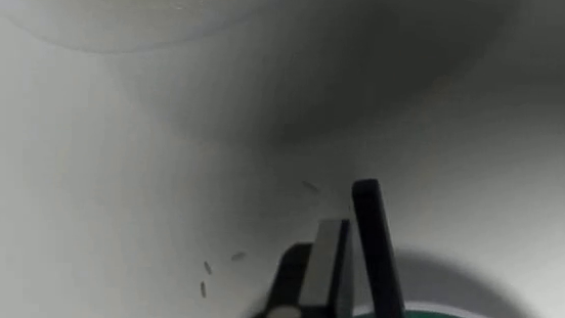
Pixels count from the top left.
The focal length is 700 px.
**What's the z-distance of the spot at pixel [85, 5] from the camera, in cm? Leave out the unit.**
31

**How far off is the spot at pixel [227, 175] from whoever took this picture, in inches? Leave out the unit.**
13

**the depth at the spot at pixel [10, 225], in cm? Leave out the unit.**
36

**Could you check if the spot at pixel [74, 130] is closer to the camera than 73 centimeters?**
Yep

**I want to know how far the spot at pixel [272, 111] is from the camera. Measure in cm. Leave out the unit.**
32

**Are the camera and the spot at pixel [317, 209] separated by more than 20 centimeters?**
Yep

